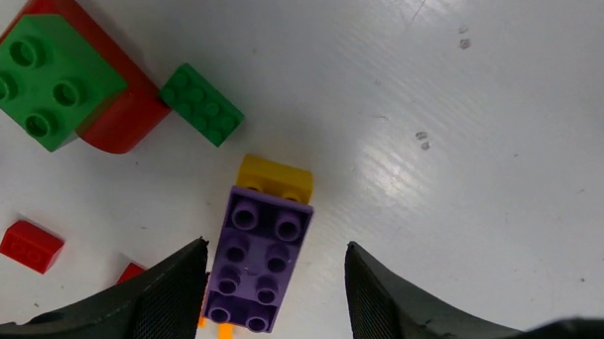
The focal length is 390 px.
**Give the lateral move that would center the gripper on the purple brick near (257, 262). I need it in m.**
Left 0.007m

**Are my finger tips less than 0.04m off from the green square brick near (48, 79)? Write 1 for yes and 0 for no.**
0

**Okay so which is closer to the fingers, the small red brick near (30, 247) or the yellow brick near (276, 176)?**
The yellow brick

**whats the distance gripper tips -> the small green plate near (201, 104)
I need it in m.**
0.065m

